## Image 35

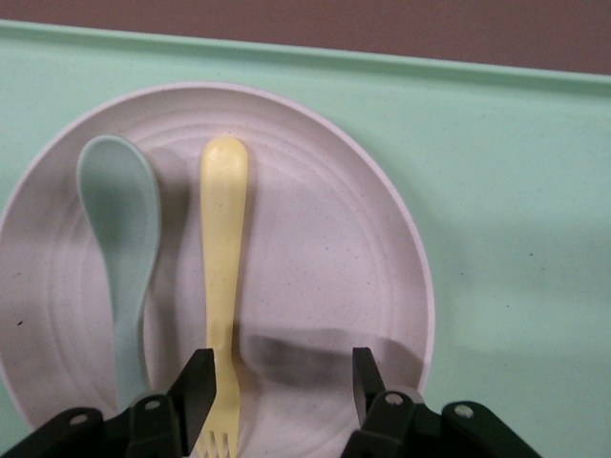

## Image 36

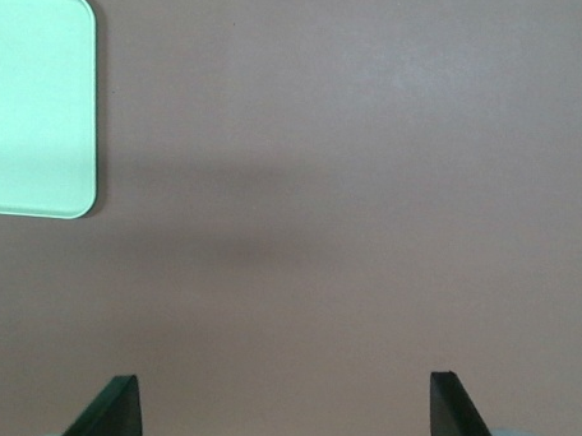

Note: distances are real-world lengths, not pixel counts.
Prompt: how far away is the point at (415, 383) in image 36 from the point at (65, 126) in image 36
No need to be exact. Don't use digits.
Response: five hundred forty-three millimetres

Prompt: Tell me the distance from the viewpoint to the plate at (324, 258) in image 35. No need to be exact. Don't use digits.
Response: one hundred seventy-four millimetres

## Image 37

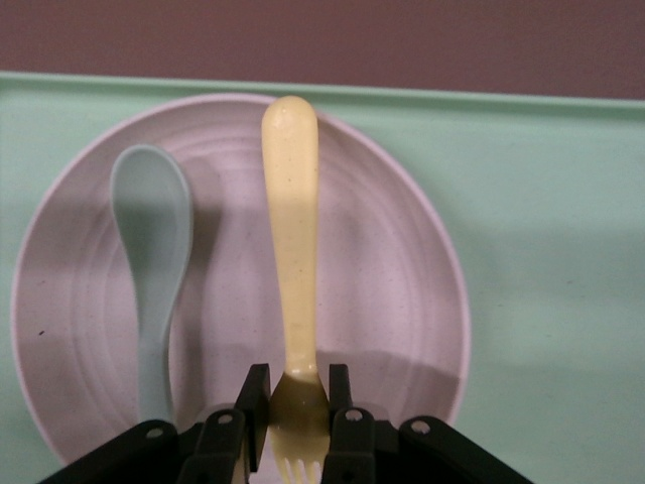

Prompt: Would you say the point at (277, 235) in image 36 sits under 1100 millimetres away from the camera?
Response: yes

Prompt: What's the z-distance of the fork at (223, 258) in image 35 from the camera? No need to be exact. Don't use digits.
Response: one hundred sixty-eight millimetres

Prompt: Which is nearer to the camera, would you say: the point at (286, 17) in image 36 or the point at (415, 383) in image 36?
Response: the point at (286, 17) in image 36

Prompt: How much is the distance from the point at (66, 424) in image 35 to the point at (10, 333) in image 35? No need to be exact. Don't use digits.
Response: ninety-five millimetres

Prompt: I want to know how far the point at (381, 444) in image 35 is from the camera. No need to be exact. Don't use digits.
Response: eighty-seven millimetres

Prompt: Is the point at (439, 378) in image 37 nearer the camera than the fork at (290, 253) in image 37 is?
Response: no

